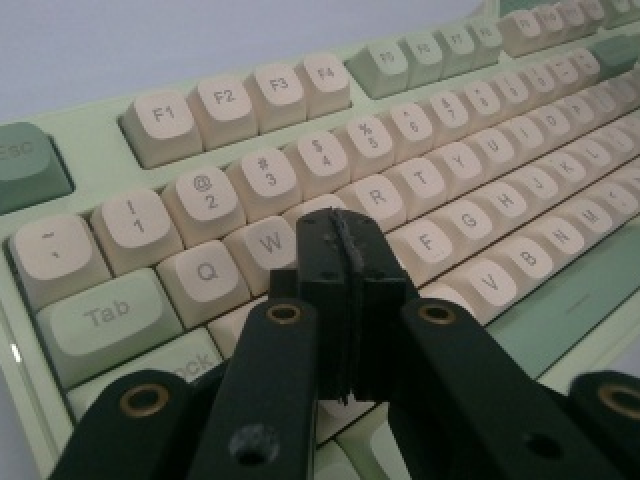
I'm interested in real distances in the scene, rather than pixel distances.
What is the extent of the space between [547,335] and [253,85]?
11.3 centimetres

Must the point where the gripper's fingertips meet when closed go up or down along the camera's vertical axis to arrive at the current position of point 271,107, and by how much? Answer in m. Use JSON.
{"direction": "up", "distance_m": 0.042}

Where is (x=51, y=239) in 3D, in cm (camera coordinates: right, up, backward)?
(-6.0, 0.0, -9.2)

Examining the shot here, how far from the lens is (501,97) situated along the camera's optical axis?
6.77 inches

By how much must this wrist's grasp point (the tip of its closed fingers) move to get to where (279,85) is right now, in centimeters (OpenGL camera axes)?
(-1.4, 5.0, -2.2)

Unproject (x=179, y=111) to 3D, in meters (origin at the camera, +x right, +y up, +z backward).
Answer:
(-0.039, 0.036, -0.118)

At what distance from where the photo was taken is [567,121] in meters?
0.181

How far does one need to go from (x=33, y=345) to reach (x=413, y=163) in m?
0.116

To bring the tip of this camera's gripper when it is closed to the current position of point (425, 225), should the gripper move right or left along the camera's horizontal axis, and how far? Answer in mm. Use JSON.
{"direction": "right", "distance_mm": 29}

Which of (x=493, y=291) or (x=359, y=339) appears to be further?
(x=493, y=291)

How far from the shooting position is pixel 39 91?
155 millimetres

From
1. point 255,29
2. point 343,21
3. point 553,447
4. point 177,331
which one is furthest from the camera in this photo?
point 343,21

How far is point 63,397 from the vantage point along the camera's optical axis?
0.087m

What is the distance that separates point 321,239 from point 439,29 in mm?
127

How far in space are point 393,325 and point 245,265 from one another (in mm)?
45

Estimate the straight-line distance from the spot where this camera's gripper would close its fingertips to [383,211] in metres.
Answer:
0.027

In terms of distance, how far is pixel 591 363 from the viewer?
0.133 metres

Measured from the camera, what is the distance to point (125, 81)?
0.557 feet

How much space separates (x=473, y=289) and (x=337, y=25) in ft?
0.554

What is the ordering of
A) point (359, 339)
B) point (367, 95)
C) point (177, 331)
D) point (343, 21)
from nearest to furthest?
point (359, 339) → point (177, 331) → point (367, 95) → point (343, 21)

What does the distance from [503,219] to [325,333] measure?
0.298ft

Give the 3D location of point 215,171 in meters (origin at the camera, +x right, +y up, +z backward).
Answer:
(-0.028, 0.018, -0.114)

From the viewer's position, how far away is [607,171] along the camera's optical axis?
0.582 feet

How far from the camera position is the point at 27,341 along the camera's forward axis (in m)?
0.088

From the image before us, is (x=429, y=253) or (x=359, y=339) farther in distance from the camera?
(x=429, y=253)

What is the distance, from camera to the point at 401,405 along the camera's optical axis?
0.074 m

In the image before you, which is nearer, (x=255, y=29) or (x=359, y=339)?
(x=359, y=339)
